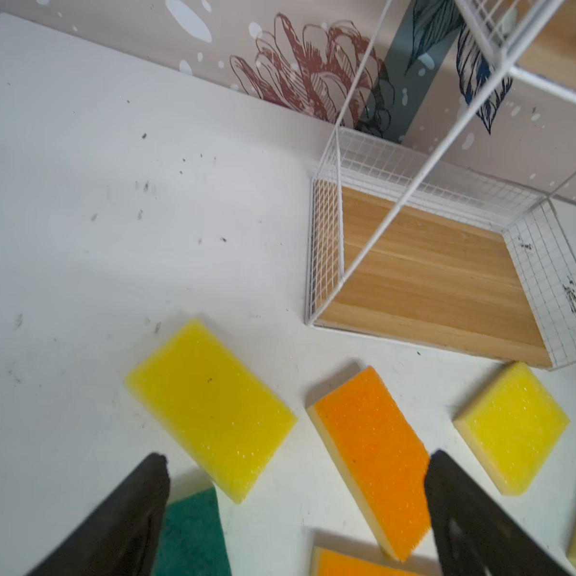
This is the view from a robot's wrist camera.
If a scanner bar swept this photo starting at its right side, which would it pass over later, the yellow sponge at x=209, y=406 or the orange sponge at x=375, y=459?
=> the yellow sponge
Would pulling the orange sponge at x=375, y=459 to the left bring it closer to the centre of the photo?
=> yes
